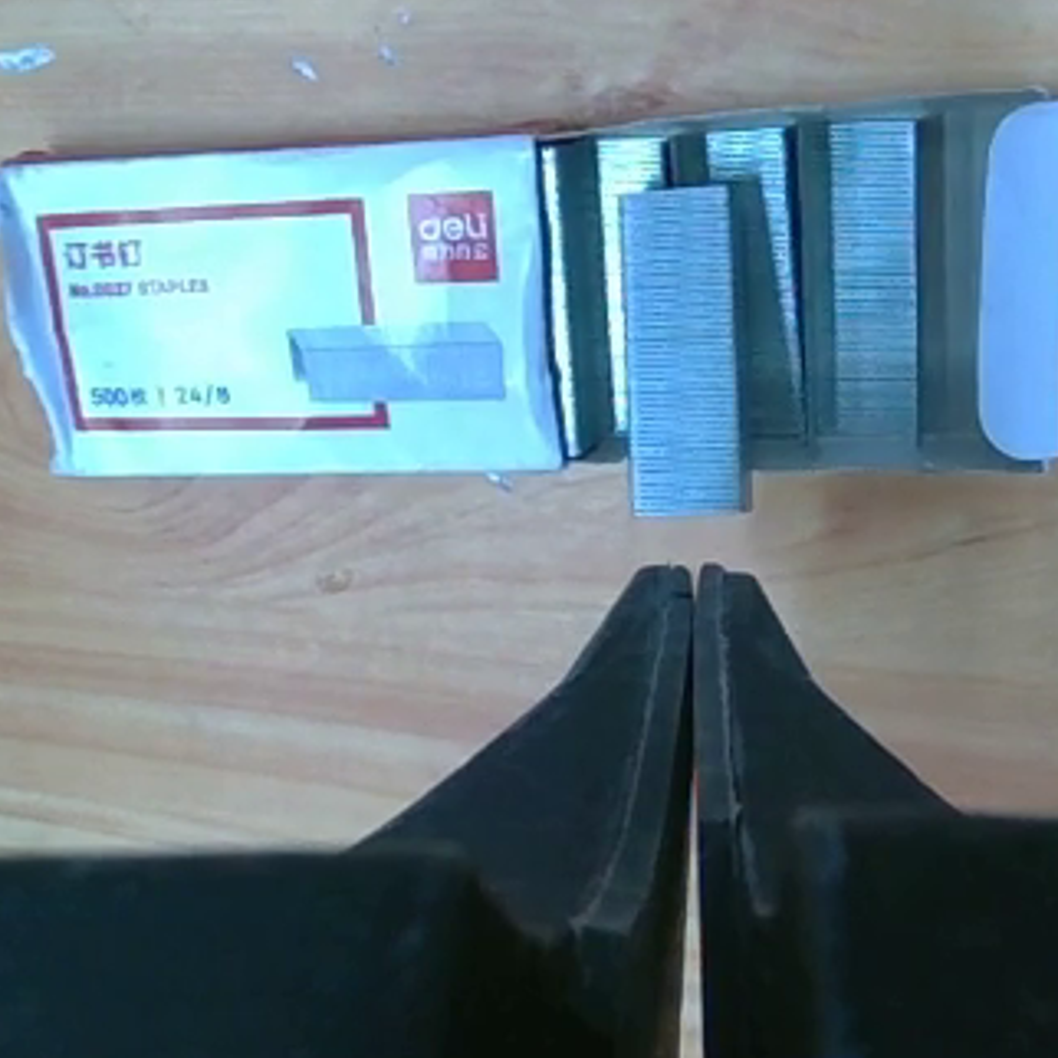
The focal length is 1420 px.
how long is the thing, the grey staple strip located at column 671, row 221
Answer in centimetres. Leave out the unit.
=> 3.4
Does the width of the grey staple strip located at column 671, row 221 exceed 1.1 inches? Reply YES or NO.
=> NO
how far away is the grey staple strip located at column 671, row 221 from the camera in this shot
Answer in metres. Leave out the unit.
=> 0.146
